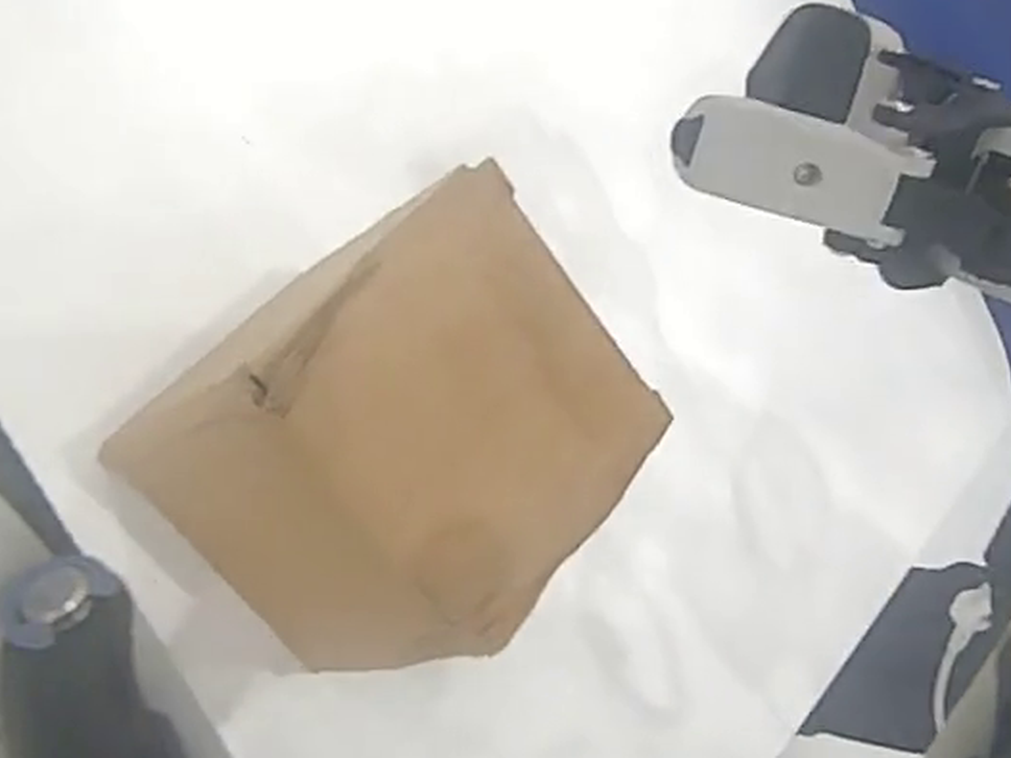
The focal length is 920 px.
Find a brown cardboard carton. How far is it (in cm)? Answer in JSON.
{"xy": [426, 419], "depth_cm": 18.5}
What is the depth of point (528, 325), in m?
0.208
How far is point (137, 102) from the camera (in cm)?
25.1
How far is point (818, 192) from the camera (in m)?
0.200
